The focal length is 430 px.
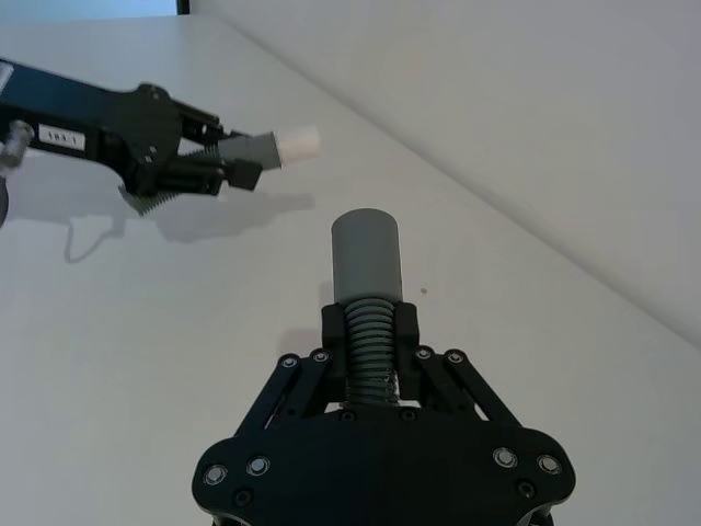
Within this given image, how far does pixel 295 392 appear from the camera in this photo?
13.9 centimetres

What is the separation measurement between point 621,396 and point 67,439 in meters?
0.354

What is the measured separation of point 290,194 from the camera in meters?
0.391

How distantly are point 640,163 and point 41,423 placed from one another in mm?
431

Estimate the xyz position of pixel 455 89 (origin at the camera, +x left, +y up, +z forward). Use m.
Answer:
(-0.096, 0.162, 0.402)

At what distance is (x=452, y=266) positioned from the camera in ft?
1.179

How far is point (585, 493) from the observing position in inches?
10.06

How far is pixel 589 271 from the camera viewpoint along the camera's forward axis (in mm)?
389

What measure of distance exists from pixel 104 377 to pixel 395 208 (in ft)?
0.866

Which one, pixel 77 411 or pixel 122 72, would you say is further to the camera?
pixel 122 72

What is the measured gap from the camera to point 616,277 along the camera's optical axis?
14.85 inches

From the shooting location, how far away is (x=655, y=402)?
11.87 inches

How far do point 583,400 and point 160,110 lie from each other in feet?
1.075

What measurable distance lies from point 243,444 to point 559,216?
365mm

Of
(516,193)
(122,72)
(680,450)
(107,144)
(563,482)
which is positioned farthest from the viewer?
(122,72)

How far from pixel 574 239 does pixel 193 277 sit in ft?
1.080

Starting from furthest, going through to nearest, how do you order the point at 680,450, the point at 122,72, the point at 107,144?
the point at 122,72 > the point at 680,450 > the point at 107,144

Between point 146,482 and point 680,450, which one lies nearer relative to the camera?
point 146,482

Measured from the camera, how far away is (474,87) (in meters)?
0.387

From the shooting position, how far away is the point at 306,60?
53.2 cm

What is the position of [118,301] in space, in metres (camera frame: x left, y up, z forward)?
(0.162, -0.027, 0.296)

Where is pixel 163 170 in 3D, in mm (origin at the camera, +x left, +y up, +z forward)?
(104, 51, 236)

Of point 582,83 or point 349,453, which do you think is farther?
point 582,83
